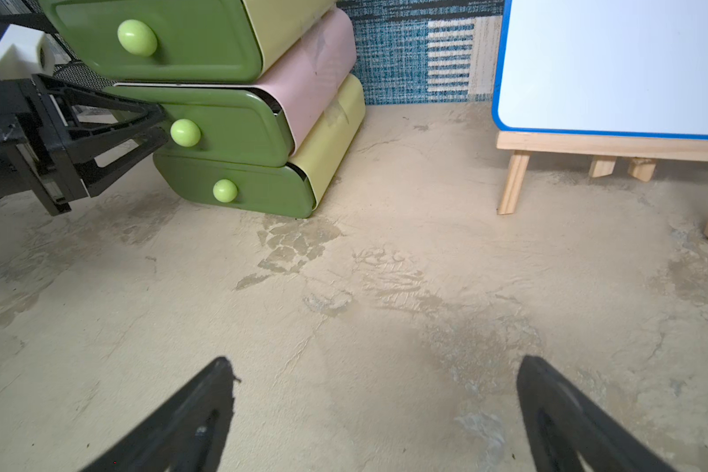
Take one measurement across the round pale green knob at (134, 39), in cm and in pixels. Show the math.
Physical size ≈ 2.5 cm
Opposite edges: (125, 49), (148, 26)
Size in the image = √((148 - 125)² + (49 - 26)²) = 33 px
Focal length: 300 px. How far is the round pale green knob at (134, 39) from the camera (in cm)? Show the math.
Distance from the camera = focal length · physical size / size in the image = 300 · 2.5 / 33 = 22.7 cm
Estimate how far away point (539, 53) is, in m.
0.251
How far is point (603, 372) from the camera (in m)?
0.216
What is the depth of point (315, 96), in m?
0.311
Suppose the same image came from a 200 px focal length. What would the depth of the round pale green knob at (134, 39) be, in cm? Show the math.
Distance from the camera = focal length · physical size / size in the image = 200 · 2.5 / 33 = 15.2 cm
